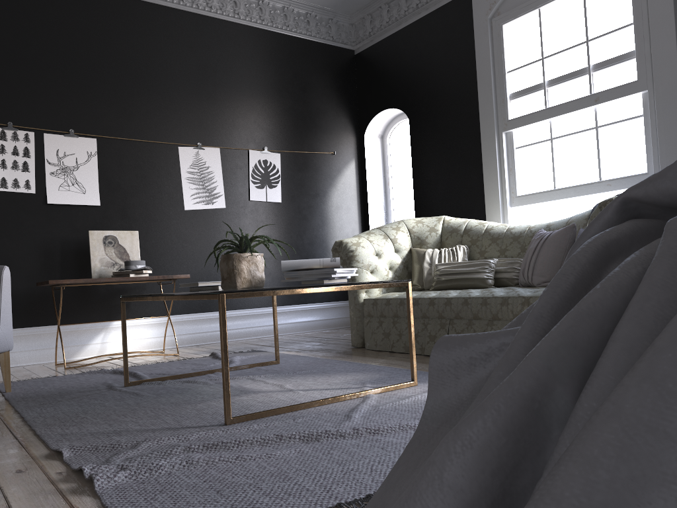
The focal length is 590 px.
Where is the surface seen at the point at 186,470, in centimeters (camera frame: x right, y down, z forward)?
(-48, 65, 186)

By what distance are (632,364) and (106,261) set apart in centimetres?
535

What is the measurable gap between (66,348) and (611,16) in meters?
5.45

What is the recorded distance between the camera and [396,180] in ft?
24.5

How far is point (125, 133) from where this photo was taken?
5.76 meters

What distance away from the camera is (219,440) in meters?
2.21

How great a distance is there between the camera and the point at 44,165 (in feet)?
17.4

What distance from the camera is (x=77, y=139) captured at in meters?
5.49

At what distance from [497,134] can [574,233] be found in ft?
6.20

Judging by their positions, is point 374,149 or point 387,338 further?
point 374,149

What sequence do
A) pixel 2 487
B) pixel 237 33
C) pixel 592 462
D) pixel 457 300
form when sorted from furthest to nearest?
pixel 237 33 → pixel 457 300 → pixel 2 487 → pixel 592 462

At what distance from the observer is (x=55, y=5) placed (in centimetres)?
544

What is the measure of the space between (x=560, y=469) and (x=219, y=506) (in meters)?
1.31

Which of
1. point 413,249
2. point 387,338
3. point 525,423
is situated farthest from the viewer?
point 413,249

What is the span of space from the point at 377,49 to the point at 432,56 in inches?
39.2

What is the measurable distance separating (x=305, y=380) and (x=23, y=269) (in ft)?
10.3

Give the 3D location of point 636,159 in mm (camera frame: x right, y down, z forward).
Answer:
(2362, -840, 4648)

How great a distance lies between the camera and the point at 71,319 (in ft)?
17.6

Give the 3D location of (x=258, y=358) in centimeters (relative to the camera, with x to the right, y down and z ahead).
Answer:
(-62, 73, 459)

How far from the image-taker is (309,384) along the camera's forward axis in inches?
130

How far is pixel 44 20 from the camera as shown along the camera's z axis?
5.38 metres

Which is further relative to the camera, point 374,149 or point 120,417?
point 374,149

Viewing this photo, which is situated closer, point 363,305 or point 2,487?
point 2,487
